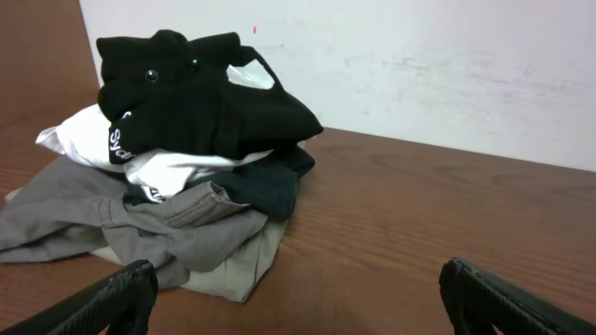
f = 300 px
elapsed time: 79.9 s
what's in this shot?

A messy pile of black, white and grey fabric on a brown wooden surface, with a pale panel behind it and dark gripper tips at the bottom corners.

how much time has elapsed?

79.9 s

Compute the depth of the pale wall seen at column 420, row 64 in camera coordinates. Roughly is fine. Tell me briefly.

Close to 0.54 m.

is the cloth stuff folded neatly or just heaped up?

heaped up

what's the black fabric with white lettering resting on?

It's on top of other white and grey fabric pieces.

